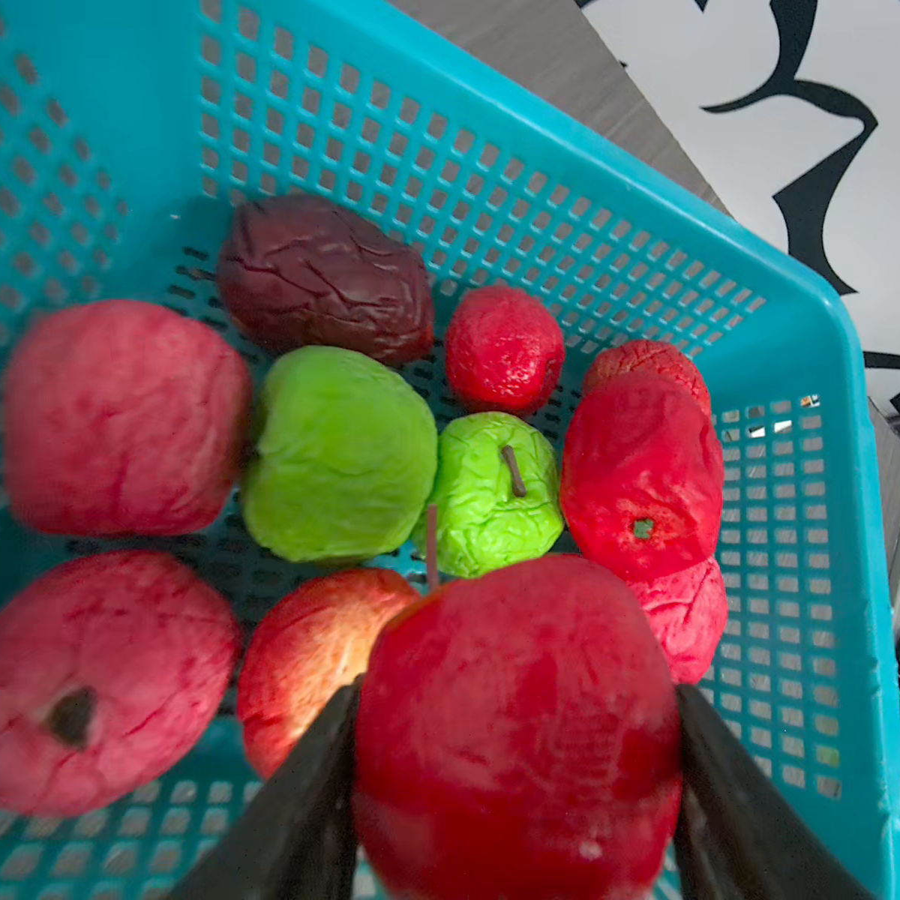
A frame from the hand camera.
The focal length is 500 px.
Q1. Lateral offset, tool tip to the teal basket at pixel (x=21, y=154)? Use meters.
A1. left: 0.13 m

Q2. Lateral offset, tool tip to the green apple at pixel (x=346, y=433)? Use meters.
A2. left: 0.05 m

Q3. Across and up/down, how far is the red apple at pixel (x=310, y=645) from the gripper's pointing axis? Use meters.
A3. left: 0.06 m, down: 0.03 m

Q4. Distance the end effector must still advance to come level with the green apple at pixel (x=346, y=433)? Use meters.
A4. 0.08 m

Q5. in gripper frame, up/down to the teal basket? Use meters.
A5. up: 0.09 m

